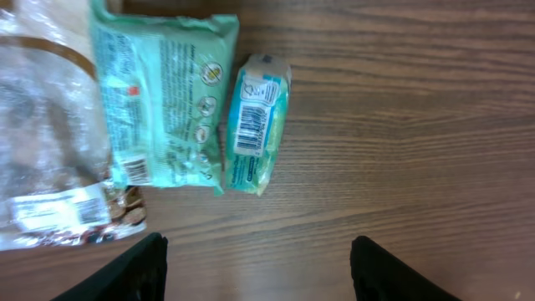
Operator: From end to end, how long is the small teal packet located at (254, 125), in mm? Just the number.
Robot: 79
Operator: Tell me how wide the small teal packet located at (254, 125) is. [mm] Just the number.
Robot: 30
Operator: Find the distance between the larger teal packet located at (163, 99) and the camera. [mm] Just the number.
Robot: 155
